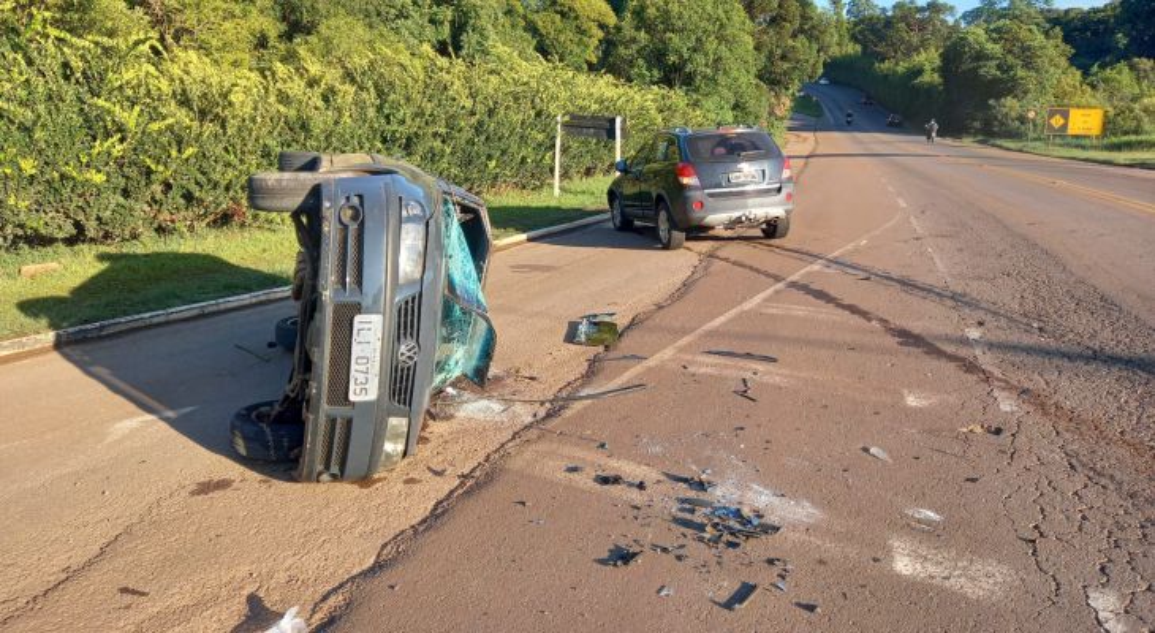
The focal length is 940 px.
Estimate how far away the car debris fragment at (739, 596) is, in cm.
375.2
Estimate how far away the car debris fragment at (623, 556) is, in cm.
409.0
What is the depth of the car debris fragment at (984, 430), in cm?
566.8
